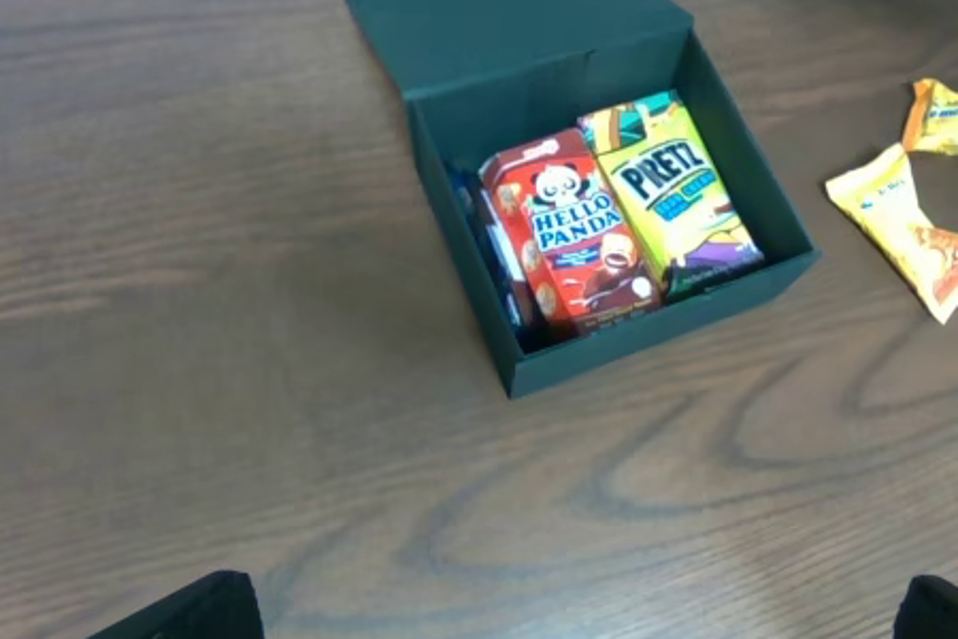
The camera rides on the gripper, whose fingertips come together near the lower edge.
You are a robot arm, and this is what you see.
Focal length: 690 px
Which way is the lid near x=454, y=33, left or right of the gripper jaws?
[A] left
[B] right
[A] left
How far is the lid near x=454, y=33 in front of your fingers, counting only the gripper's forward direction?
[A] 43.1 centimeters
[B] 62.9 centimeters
[A] 43.1 centimeters
